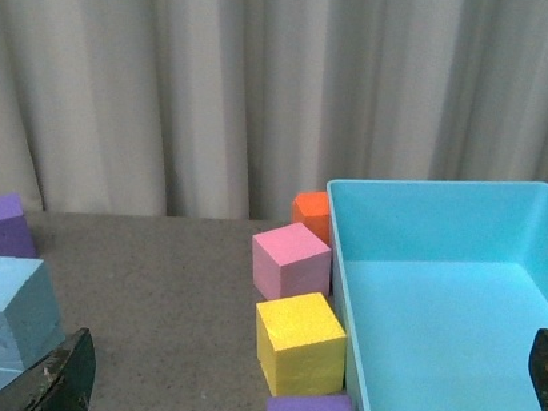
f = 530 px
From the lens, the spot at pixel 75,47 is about 60.0 centimetres away.
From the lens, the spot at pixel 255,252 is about 54.0 centimetres away.
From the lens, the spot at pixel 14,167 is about 67.3 centimetres away.
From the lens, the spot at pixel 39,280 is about 39.4 centimetres away.
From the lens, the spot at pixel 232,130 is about 64.8 centimetres away.
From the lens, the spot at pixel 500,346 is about 48.9 centimetres away.
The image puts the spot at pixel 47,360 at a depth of 8.5 centimetres.
